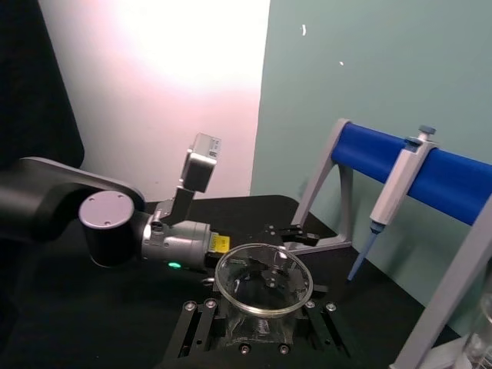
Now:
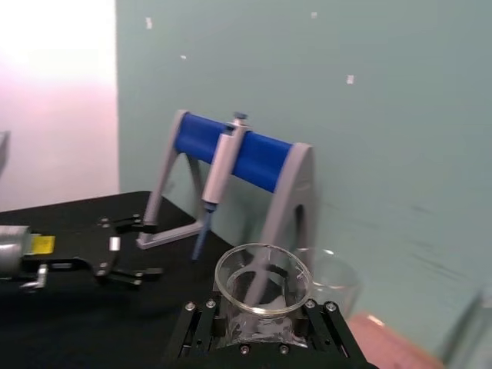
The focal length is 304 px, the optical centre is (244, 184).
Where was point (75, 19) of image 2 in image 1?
[234, 31]
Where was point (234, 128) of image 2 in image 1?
[420, 144]
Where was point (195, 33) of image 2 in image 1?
[359, 38]
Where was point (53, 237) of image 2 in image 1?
[228, 238]
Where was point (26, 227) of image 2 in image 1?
[209, 226]
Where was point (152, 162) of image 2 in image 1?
[290, 168]
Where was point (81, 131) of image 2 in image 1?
[225, 133]
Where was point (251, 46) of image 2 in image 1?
[436, 49]
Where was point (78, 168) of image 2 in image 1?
[219, 167]
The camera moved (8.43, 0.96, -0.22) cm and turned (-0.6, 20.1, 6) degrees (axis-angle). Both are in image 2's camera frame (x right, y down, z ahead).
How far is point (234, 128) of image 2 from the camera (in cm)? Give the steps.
Same point in image 1: (420, 144)
Lens distortion: small
Corrected for the turn = (420, 144) rotated by (0.6, -20.1, -6) degrees = (293, 135)
Disparity in x = 293 - 234 = 59 px
Pixels from centre = 293 - 244 = 49 px
Depth = (focal length * move right - pixels from centre * move ahead) / disparity = (304 * 8.43 - 49 * (-0.22)) / 59 = (2562.72 - (-10.78)) / 59 = 2573.5 / 59 = 43.6 cm
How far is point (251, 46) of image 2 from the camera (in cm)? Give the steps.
Same point in image 1: (436, 49)
Lens distortion: small
Corrected for the turn = (436, 49) rotated by (0.6, -20.1, -6) degrees = (298, 51)
Disparity in x = 298 - 251 = 47 px
Pixels from centre = 298 - 244 = 54 px
Depth = (focal length * move right - pixels from centre * move ahead) / disparity = (304 * 8.43 - 54 * (-0.22)) / 47 = (2562.72 - (-11.88)) / 47 = 2574.6 / 47 = 54.8 cm
